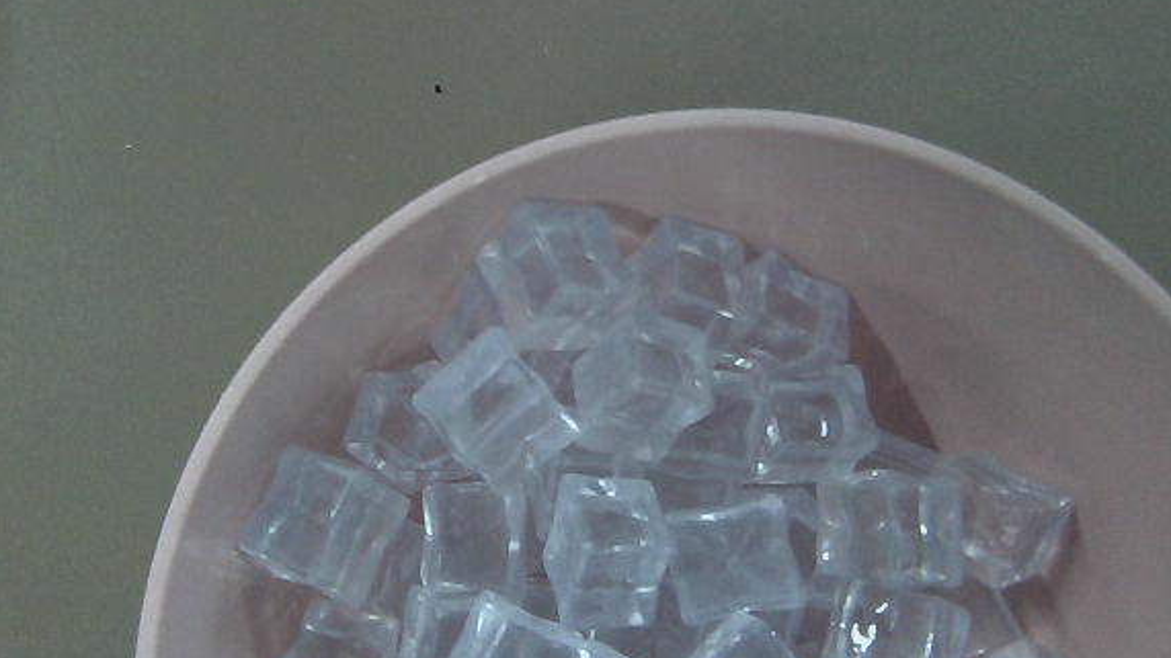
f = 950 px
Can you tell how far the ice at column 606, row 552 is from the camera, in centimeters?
Looking through the camera, the ice at column 606, row 552 is about 18.7 centimeters away.
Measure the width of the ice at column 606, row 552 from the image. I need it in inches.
For the ice at column 606, row 552, the width is 0.9 inches.
